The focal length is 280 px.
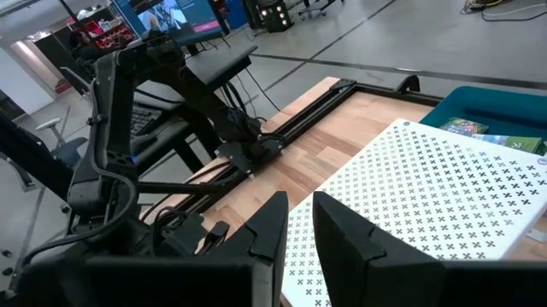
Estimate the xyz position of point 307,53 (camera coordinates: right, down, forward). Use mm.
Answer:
(456, -1382, 3774)

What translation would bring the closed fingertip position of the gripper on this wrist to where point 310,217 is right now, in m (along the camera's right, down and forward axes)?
(0.040, 0.068, 0.273)

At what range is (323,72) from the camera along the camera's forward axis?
3192mm

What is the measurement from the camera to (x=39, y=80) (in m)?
4.682

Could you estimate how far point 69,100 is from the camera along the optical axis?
191.93 inches

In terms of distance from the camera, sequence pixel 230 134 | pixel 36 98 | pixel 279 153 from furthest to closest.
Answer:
pixel 36 98
pixel 279 153
pixel 230 134

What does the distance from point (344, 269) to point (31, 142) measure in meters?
0.605

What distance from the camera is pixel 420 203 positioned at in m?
0.334

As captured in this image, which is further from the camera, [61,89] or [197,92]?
[61,89]

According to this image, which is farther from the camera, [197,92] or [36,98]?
[36,98]

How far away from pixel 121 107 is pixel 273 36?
16.927 feet

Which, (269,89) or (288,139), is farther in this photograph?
(269,89)

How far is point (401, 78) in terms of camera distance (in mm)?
2488

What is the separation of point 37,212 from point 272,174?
3.609m

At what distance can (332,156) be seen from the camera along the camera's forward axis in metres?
0.673

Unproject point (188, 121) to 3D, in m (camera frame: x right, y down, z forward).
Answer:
(-0.327, -0.128, 1.068)

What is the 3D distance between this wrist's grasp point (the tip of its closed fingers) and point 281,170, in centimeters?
59.5

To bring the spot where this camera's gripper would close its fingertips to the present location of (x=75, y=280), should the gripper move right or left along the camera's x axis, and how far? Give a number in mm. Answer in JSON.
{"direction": "left", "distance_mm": 36}

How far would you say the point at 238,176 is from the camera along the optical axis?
0.728 metres

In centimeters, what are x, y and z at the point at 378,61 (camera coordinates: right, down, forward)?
(108.7, -96.9, 288.1)

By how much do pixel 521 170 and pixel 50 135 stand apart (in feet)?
14.296

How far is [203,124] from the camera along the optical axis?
109.5 cm

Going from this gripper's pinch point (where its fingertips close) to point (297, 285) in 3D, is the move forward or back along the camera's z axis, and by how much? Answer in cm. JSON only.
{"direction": "forward", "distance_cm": 20.7}

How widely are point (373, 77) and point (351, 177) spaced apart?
2.557 meters

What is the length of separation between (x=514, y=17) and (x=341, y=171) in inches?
127.70

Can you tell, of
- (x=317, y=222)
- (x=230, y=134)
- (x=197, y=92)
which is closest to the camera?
(x=317, y=222)

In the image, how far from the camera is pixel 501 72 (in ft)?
6.720
